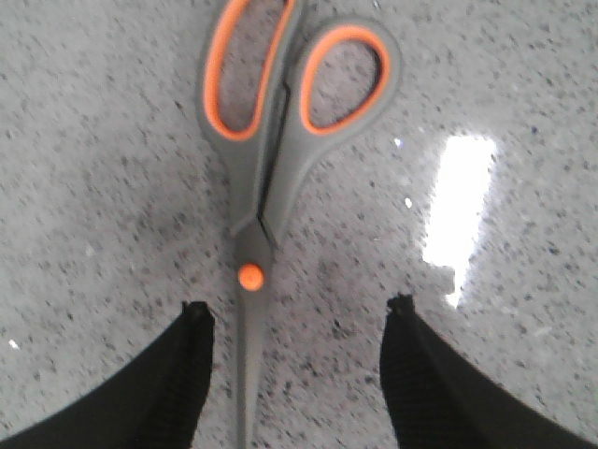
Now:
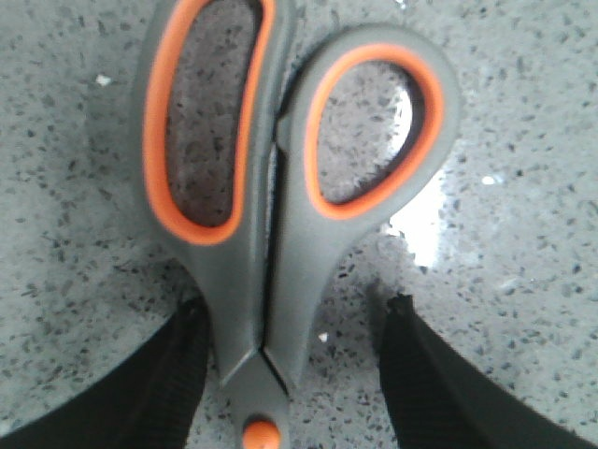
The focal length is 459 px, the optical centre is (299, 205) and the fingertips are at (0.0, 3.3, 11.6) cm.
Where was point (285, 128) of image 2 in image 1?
[292, 72]
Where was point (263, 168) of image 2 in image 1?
[275, 96]
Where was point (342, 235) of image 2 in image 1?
[318, 146]
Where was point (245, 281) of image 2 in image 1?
[255, 168]
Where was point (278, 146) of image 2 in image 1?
[287, 86]
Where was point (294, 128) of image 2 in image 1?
[297, 71]
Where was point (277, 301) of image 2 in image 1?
[272, 184]
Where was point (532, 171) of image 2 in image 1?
[450, 126]
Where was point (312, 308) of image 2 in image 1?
[294, 191]
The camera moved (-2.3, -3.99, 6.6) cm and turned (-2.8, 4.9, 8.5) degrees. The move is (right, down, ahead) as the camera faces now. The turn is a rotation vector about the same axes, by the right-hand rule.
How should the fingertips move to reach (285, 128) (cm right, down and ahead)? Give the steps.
In image 1: (292, 72)
Lens distortion: small
With the camera's turn undone = (292, 72) rotated by (2.8, -4.9, -8.5) degrees = (231, 52)
Shift in y = 52 − 128 = -76 px
Pixels from centre = 52 − 205 = -153 px
Depth = (focal length × move down − pixels from centre × move ahead) ÷ shift = (459 × (-3.99) − (-153) × 6.6) ÷ (-76) = (-1831.41 − (-1009.8)) ÷ (-76) = -821.61 ÷ (-76) = 10.8 cm
Right of the camera = (x − centre x) × depth ÷ focal length = (285 − 299) × 10.8 ÷ 459 = -0.3 cm
Down from the camera = (y − centre y) × depth ÷ focal length = (128 − 205) × 10.8 ÷ 459 = -1.8 cm
Offset = (right, down, depth) − fingertips = (-0.3, -1.8, 10.8) − (0.0, 3.3, 11.6) = (-0.3, -5.1, -0.8) cm
Between the fingers? no
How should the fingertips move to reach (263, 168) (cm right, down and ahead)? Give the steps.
In image 1: (275, 96)
Lens distortion: small
With the camera's turn undone = (275, 96) rotated by (2.8, -4.9, -8.5) degrees = (217, 79)
Shift in y = 79 − 168 = -89 px
Pixels from centre = 79 − 205 = -126 px
Depth = (focal length × move down − pixels from centre × move ahead) ÷ shift = (459 × (-3.99) − (-126) × 6.6) ÷ (-89) = (-1831.41 − (-831.6)) ÷ (-89) = -999.81 ÷ (-89) = 11.2 cm
Right of the camera = (x − centre x) × depth ÷ focal length = (263 − 299) × 11.2 ÷ 459 = -0.9 cm
Down from the camera = (y − centre y) × depth ÷ focal length = (168 − 205) × 11.2 ÷ 459 = -0.9 cm
Offset = (right, down, depth) − fingertips = (-0.9, -0.9, 11.2) − (0.0, 3.3, 11.6) = (-0.9, -4.2, -0.4) cm
Between the fingers? no
